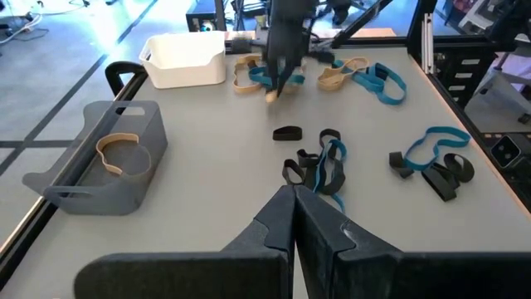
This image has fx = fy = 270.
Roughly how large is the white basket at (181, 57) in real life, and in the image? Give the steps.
True size ≈ 18.5 cm
Edges: (142, 63), (224, 57)
Size in the image = sqrt((224 - 142)^2 + (63 - 57)^2) = 82 px
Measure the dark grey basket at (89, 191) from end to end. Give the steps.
True size ≈ 21.4 cm
Edges: (64, 210), (157, 105)
Size in the image = sqrt((157 - 64)^2 + (210 - 105)^2) = 140 px
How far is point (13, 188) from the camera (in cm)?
154.0
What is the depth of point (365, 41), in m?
0.77
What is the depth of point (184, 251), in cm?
36.1
